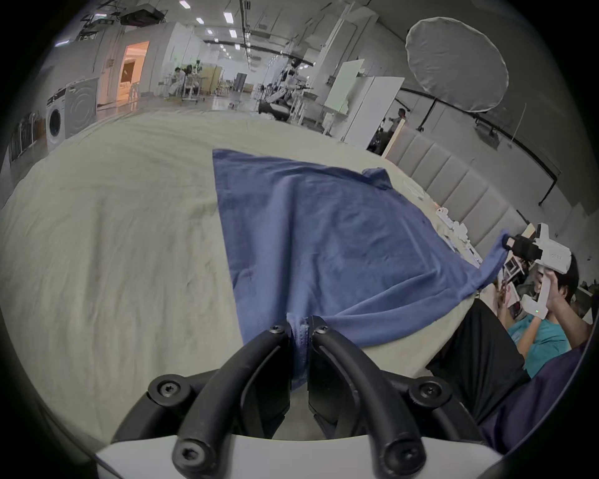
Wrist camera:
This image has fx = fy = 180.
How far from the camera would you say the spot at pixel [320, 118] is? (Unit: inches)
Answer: 179.7 inches
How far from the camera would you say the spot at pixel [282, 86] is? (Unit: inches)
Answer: 108.8 inches
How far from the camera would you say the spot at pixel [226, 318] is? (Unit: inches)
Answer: 5.1 inches
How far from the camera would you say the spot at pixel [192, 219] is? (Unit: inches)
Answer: 7.2 inches
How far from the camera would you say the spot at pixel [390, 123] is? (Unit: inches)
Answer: 145.8 inches
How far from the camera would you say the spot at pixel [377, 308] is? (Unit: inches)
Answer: 7.0 inches
